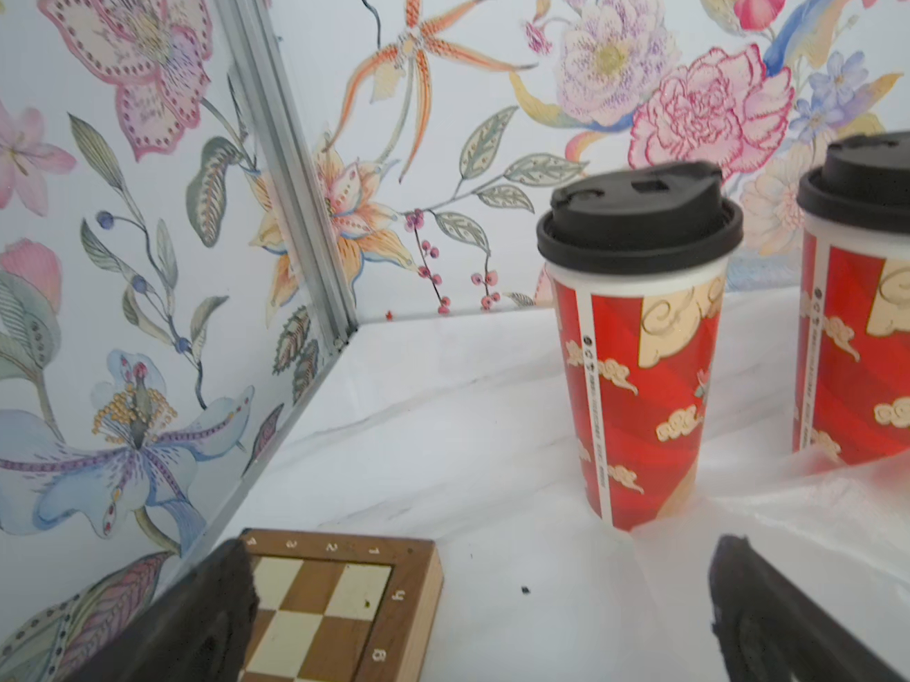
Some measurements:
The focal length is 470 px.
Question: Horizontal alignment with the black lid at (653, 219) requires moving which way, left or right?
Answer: right

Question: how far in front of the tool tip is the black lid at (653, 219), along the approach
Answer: 10.9 cm

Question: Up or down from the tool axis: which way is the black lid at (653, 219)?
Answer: up

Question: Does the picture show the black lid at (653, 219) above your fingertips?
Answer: yes

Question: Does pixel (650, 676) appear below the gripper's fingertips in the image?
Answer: yes

